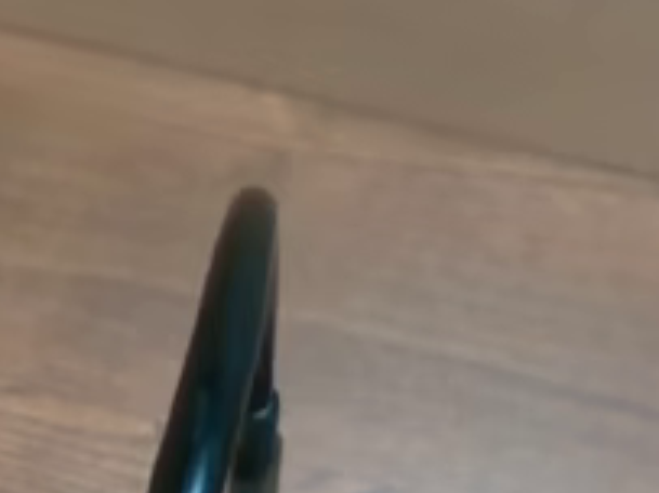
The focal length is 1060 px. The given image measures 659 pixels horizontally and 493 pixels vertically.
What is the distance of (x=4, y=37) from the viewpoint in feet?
2.350

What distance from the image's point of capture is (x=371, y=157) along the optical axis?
0.713 meters

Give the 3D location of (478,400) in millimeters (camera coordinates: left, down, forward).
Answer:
(-84, 90, 631)

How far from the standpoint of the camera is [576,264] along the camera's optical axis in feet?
2.276

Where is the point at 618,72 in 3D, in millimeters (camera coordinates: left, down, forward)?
(-167, -101, 674)

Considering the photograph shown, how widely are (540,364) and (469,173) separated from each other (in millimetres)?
139

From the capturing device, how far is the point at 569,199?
720 mm

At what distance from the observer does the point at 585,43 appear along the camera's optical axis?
0.659 m

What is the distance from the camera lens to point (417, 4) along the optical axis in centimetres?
65.5

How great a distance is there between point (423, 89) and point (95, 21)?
22.1 centimetres

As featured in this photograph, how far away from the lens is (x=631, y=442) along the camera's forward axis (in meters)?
0.634

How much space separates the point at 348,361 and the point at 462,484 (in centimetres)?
9.5

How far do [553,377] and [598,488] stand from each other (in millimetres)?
69

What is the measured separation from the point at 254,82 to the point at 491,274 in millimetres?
204

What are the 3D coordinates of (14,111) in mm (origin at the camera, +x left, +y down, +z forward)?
(209, -90, 685)

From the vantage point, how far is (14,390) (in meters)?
0.581

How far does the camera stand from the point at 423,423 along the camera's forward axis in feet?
2.024
